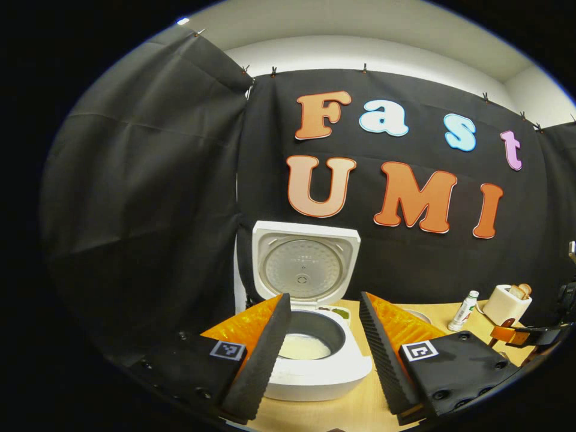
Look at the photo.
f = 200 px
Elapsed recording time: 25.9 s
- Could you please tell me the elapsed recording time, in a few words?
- 25.9 s
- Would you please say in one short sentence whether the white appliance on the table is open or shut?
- The white appliance is open, with its lid raised.
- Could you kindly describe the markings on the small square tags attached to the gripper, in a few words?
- Black-and-white square marker patterns
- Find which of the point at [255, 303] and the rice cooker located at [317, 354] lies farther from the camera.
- The point at [255, 303].
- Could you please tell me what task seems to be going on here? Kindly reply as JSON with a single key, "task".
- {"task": "using a gripper to operate a rice cooker"}
